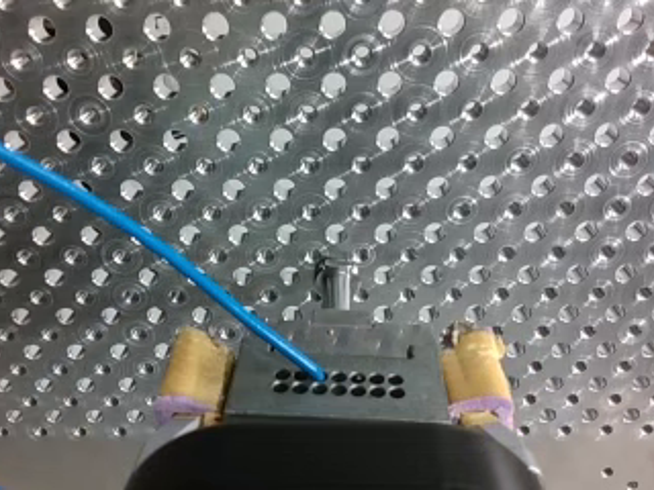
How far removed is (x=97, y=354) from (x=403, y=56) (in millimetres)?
190

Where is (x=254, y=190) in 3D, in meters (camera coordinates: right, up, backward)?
(-0.029, 0.022, -0.246)

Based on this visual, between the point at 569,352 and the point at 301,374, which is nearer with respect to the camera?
the point at 301,374

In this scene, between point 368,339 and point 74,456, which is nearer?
point 368,339

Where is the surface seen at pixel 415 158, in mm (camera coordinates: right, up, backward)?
(34, 34, -239)

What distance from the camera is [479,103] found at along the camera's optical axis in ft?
0.750

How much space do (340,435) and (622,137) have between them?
170mm

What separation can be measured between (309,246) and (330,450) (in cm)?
13.7

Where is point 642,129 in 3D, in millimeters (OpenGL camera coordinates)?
(118, 43, -232)

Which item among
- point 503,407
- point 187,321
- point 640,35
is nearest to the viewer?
point 503,407

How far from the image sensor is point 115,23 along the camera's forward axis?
21.6 cm

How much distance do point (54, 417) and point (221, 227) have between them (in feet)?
0.469

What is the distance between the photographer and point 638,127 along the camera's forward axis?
232 mm

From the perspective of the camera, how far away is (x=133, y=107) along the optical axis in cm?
23.0

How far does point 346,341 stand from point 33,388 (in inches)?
7.78

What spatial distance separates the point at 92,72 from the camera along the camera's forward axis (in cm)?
22.4

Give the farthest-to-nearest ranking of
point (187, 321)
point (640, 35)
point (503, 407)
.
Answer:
point (187, 321) → point (640, 35) → point (503, 407)

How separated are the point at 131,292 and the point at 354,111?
12.6 cm

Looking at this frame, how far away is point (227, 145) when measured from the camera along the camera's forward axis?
237 millimetres

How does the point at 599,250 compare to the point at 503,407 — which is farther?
the point at 599,250

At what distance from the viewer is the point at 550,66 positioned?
222mm

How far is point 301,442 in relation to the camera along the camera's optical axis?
130mm

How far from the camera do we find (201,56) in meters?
0.221
